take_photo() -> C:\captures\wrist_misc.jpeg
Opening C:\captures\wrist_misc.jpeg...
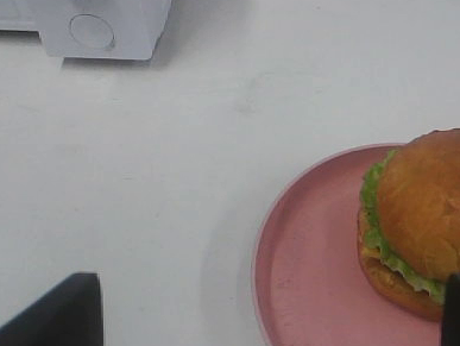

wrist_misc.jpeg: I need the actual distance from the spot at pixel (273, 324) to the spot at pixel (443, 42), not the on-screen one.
They're about 13.0 in apart.

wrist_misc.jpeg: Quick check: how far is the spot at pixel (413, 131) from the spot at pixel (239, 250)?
My estimate is 7.0 in.

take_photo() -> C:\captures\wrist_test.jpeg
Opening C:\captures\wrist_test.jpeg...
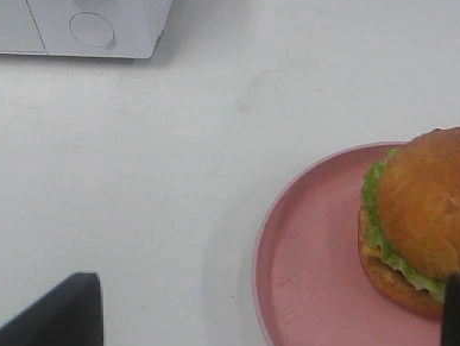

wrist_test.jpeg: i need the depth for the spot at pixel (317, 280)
I'd say 15.3 in.

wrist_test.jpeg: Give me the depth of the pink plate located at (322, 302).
It's 15.0 in away.

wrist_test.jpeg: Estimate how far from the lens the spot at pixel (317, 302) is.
Roughly 15.0 in.

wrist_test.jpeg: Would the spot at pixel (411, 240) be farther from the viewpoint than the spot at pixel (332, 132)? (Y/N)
N.

